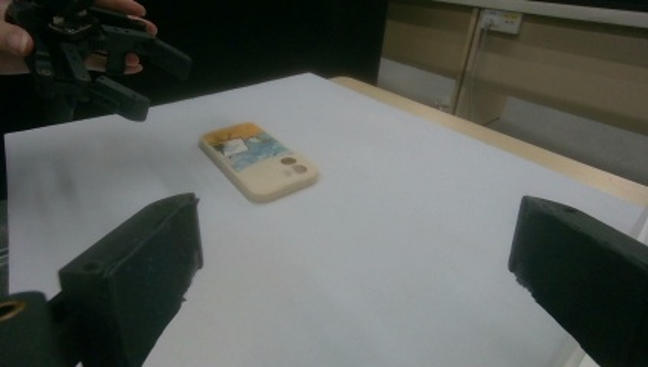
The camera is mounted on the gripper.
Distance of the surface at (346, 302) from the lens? ~24.1 cm
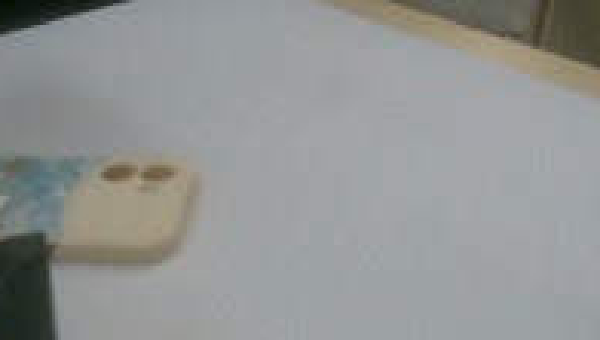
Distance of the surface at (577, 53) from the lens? ~193.1 cm
